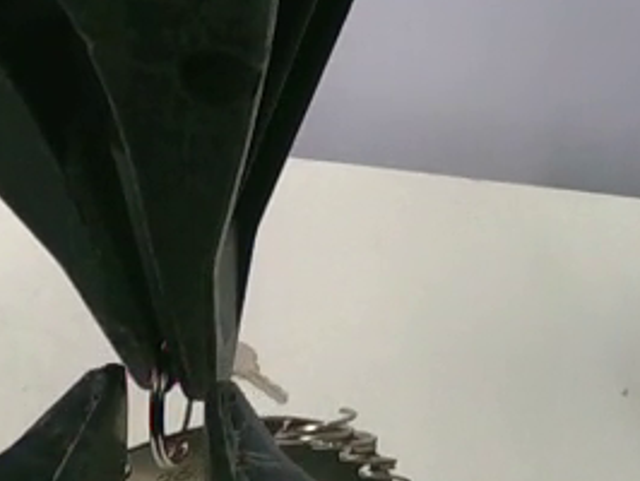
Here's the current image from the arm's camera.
[INFO] the surface at (x=145, y=32) z-depth: 91 mm.
[INFO] range the surface at (x=145, y=32) to the surface at (x=520, y=75): 616 mm.
[INFO] distance the surface at (x=174, y=39) to the surface at (x=347, y=131): 641 mm.
